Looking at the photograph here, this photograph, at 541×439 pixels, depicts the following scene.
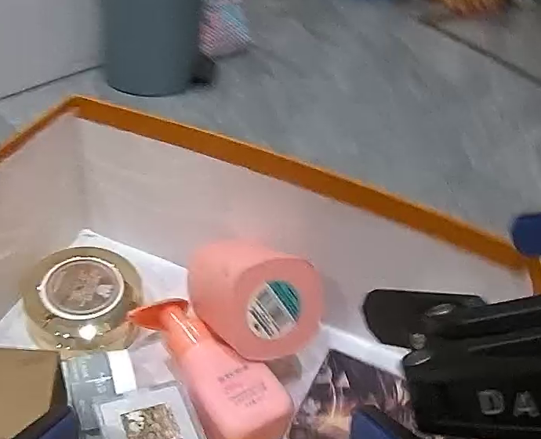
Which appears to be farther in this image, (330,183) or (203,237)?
(203,237)

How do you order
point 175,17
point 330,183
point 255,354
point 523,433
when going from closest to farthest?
point 523,433
point 255,354
point 330,183
point 175,17

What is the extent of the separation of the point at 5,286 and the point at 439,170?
1.17 m

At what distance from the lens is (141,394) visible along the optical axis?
0.25 metres

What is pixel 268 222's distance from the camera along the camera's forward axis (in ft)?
1.12

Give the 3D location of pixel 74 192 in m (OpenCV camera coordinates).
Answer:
(-0.127, -0.019, 0.364)

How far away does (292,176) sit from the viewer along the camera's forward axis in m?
0.32

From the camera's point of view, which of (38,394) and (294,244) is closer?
(38,394)

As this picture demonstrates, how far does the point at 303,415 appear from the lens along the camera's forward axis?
0.28 m

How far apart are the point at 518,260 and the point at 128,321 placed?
21.4 cm

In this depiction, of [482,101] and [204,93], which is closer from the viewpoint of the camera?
[204,93]

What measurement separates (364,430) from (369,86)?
1.56 meters

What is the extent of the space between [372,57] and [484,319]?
5.698ft

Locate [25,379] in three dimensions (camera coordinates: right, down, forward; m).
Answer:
(-0.113, 0.073, 0.245)

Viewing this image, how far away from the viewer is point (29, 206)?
319 mm

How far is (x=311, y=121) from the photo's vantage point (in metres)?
1.40

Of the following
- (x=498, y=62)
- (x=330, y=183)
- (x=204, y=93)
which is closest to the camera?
(x=330, y=183)

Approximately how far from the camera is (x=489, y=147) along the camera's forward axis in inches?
57.76

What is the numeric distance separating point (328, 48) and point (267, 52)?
0.22 m

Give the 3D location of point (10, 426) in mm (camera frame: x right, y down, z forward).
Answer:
(-113, 90, 226)

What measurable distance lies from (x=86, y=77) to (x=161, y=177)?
117.8 cm

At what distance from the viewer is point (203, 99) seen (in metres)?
1.40

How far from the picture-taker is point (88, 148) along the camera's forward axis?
35.5cm
